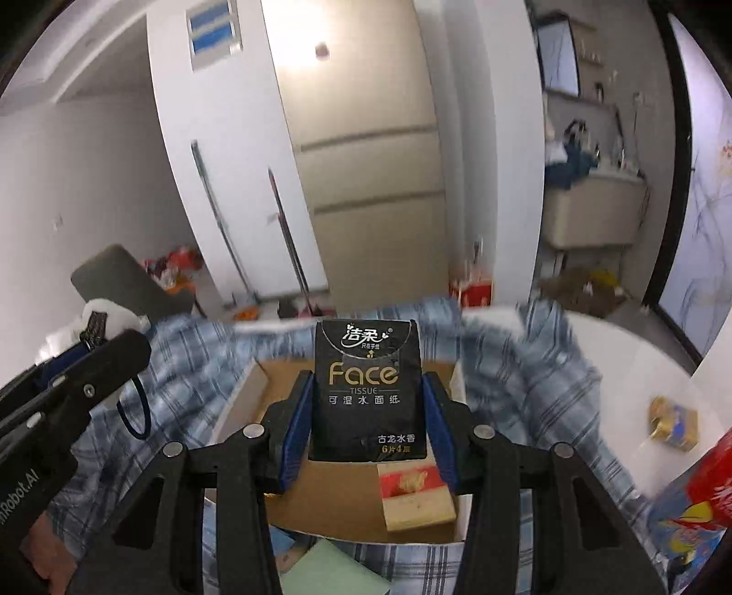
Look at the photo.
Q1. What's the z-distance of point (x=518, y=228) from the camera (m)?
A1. approximately 1.098 m

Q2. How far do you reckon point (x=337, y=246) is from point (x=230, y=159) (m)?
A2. approximately 0.887 m

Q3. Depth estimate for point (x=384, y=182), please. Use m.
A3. approximately 0.938 m

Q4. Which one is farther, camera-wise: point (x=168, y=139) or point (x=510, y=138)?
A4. point (x=168, y=139)

